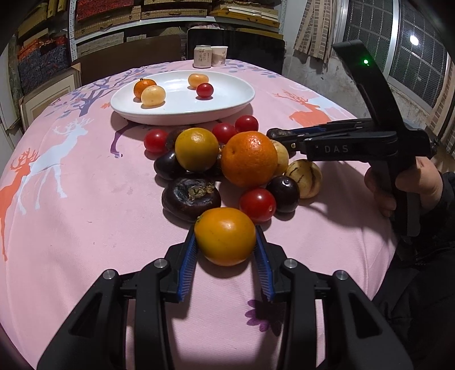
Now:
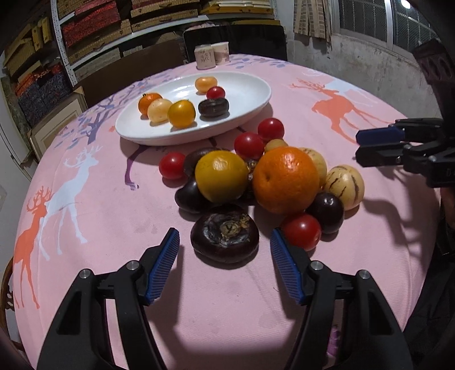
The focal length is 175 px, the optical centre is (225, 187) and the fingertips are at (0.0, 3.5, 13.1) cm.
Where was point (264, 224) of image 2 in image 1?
[227, 197]
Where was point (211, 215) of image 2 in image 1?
[182, 179]
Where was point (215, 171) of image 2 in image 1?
[192, 140]
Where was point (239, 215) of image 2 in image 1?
[206, 182]
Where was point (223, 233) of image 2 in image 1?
[190, 194]
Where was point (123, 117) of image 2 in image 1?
[118, 96]
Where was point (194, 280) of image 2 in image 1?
[156, 235]
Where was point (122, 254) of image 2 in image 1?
[97, 209]
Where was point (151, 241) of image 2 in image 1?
[125, 200]
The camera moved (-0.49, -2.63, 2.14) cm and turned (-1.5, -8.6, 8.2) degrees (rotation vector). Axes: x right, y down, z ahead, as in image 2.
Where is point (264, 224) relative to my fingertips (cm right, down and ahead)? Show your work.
In image 1: (227, 197)
Lens distortion: small
With the camera's turn undone = (227, 197) rotated by (1.5, 8.6, -8.2) degrees = (255, 190)
Disparity in y = 190 − 224 = -34 px
Pixels from centre = 190 − 187 = 3 px
Depth = (focal length × move down − pixels from centre × move ahead) ÷ disparity = (175 × (-2.63) − 3 × 2.14) ÷ (-34) = (-460.25 − 6.42) ÷ (-34) = -466.67 ÷ (-34) = 13.7 cm
Right of the camera ≈ 3.2 cm
Down from the camera ≈ 3.0 cm
Offset = (right, down, depth) − fingertips = (3.2, 3.0, 13.7) − (0.0, 3.5, 13.1) = (3.2, -0.5, 0.6) cm
Would closing now pinch that exact spot? maybe
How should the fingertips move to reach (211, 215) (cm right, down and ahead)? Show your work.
In image 1: (182, 179)
Lens distortion: small
With the camera's turn undone = (182, 179) rotated by (1.5, 8.6, -8.2) degrees = (208, 179)
Disparity in y = 179 − 215 = -36 px
Pixels from centre = 179 − 187 = -8 px
Depth = (focal length × move down − pixels from centre × move ahead) ÷ disparity = (175 × (-2.63) − (-8) × 2.14) ÷ (-36) = (-460.25 − (-17.12)) ÷ (-36) = -443.13 ÷ (-36) = 12.3 cm
Right of the camera = (x − centre x) × depth ÷ focal length = (211 − 225) × 12.3 ÷ 175 = -1.0 cm
Down from the camera = (y − centre y) × depth ÷ focal length = (215 − 187) × 12.3 ÷ 175 = 2.0 cm
Offset = (right, down, depth) − fingertips = (-1.0, 2.0, 12.3) − (0.0, 3.5, 13.1) = (-1.0, -1.5, -0.8) cm
Would closing now pinch that exact spot? maybe
